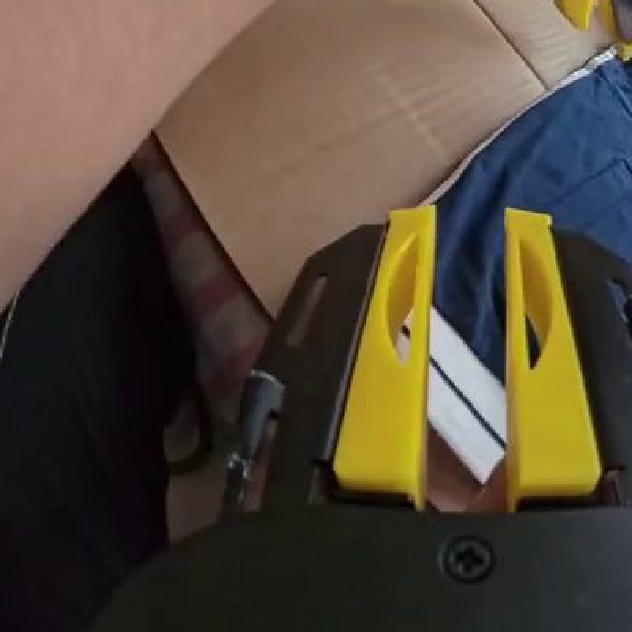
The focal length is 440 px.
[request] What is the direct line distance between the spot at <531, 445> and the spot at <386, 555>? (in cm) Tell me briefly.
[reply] Taking depth into account, the spot at <531, 445> and the spot at <386, 555> are 2.9 centimetres apart.
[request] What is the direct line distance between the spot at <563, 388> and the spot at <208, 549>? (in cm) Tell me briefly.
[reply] Taking depth into account, the spot at <563, 388> and the spot at <208, 549> are 6.0 centimetres apart.
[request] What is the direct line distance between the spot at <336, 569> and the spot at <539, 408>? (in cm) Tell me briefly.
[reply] Taking depth into account, the spot at <336, 569> and the spot at <539, 408> are 4.0 centimetres apart.
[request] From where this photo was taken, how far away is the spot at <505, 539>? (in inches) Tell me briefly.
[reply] The distance between the lens and the spot at <505, 539> is 1.9 inches.
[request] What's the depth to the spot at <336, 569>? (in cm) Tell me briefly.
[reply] Seen from the camera, the spot at <336, 569> lies at a depth of 5.3 centimetres.
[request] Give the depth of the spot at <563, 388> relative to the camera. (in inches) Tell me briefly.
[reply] The depth of the spot at <563, 388> is 2.7 inches.
